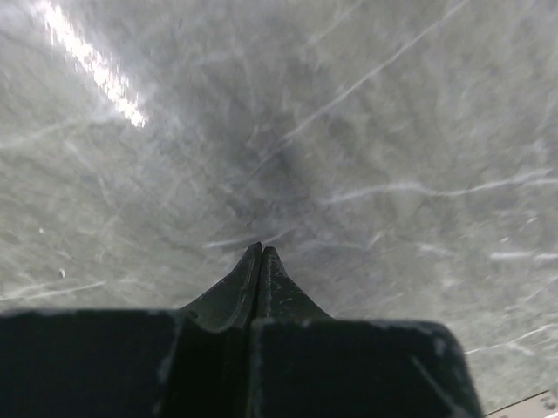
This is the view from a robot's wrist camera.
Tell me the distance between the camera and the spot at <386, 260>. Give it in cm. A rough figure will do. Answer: about 17 centimetres
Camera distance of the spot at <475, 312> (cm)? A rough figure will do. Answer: about 20 centimetres
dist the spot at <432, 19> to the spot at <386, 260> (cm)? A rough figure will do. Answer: about 11 centimetres
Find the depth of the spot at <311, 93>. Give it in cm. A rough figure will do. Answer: about 13 centimetres
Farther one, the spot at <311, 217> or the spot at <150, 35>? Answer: the spot at <311, 217>
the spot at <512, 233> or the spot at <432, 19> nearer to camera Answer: the spot at <432, 19>
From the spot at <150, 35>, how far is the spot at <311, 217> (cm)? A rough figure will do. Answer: about 9 centimetres
